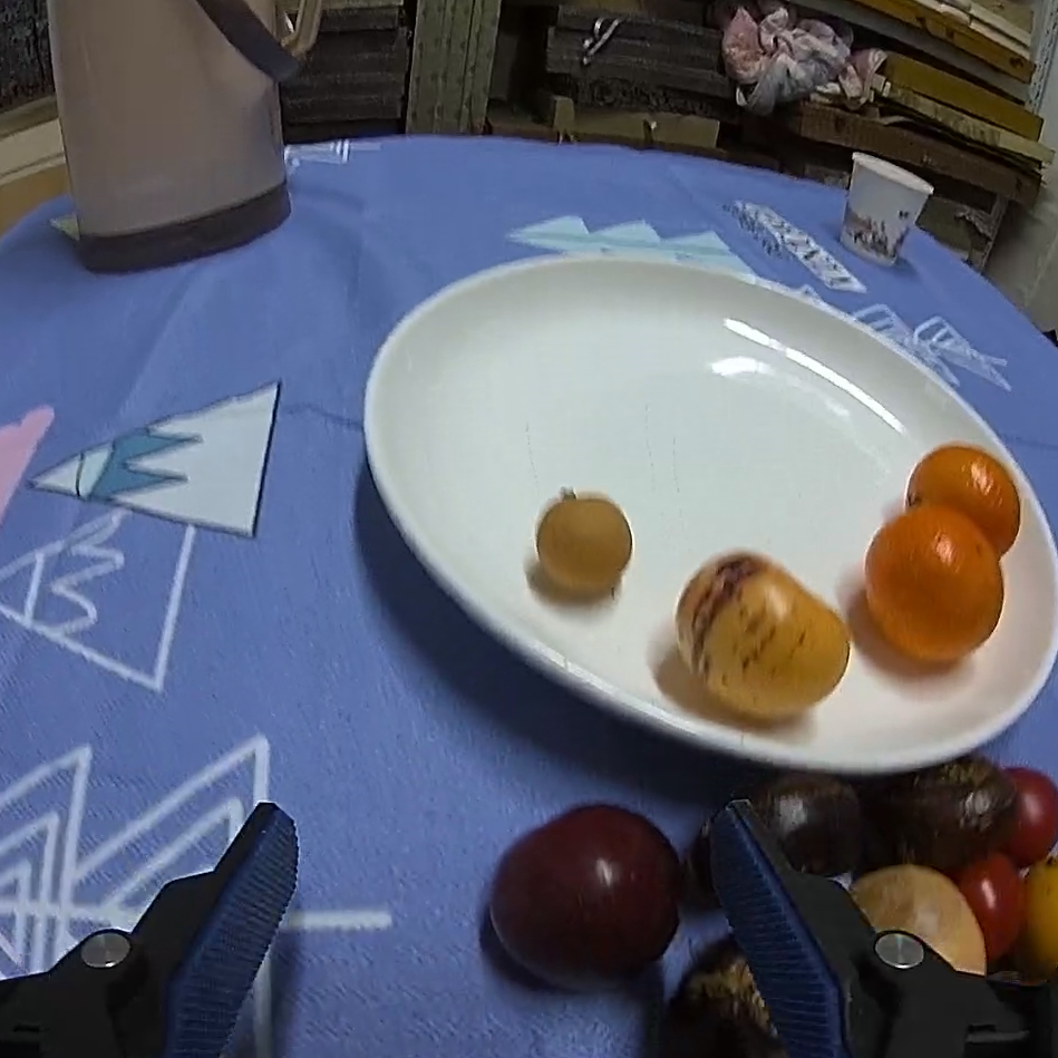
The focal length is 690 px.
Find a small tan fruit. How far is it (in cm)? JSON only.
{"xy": [580, 541], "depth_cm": 17.7}
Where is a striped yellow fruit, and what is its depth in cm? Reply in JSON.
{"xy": [766, 646], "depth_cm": 14.8}
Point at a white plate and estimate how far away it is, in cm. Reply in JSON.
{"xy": [728, 409], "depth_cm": 26.6}
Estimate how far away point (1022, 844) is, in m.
0.14
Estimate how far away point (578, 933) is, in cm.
12.0
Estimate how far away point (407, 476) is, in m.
0.19
